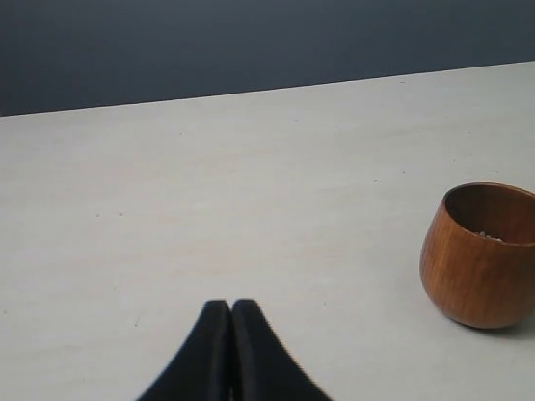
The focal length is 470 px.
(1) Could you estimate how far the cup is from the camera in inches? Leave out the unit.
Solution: 10.8
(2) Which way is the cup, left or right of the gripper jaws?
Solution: right
